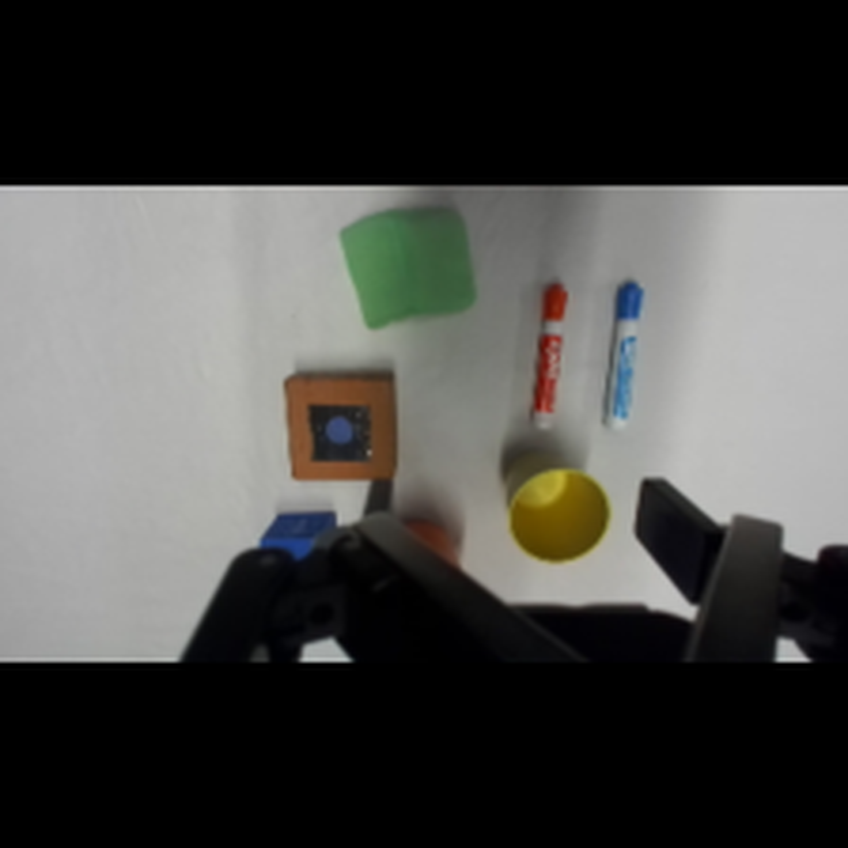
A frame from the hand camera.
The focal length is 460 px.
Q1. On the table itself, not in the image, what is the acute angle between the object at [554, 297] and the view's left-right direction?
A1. 88 degrees

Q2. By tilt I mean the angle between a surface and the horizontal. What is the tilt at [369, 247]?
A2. 22 degrees

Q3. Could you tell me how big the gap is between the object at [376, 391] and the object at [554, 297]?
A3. 0.124 m

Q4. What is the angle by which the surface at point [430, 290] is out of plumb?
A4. 69 degrees

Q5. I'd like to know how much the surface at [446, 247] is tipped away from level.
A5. 17 degrees

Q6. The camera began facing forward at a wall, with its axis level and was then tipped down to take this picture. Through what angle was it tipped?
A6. 77 degrees

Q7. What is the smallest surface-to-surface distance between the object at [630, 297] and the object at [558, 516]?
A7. 0.048 m

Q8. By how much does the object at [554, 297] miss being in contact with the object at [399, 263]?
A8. 0.059 m

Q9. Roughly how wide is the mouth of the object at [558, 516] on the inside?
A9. 0.075 m

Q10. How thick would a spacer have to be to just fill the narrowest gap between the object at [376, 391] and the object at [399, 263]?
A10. 0.043 m

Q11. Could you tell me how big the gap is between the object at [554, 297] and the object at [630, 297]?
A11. 0.046 m

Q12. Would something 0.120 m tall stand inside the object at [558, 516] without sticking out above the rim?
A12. No

